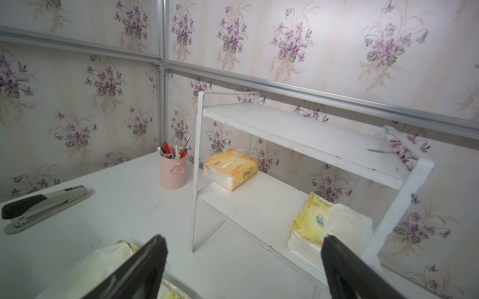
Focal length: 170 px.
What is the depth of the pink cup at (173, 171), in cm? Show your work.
Physical span ≈ 11.1 cm
Opposite edges: (173, 159), (173, 189)
Span in pixels = 189 - 159 = 30 px
Depth = focal length * physical span / span in pixels = 170 * 11.1 / 30 = 62.9 cm
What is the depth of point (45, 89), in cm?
48.8
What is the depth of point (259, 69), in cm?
56.1
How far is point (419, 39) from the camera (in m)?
0.374
